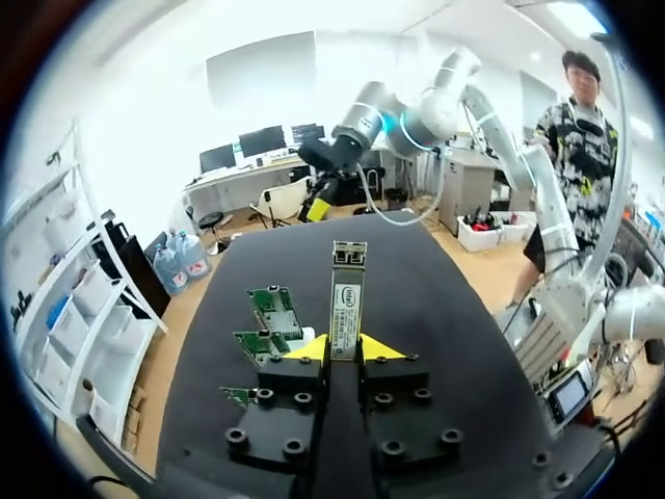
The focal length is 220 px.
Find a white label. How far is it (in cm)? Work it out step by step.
Position in the image: (345, 327)
Edge pixels: (333, 320), (359, 321)
Apparent span = √((359 - 333)² + (321 - 320)²) = 26 px
Actual span ≈ 1.5 cm
Distance = focal length · actual span / apparent span = 220 · 1.5 / 26 = 12.7 cm
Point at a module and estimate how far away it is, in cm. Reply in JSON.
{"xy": [273, 306], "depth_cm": 30.8}
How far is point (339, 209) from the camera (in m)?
2.647
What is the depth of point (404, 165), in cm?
258.9
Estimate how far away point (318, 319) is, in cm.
43.2
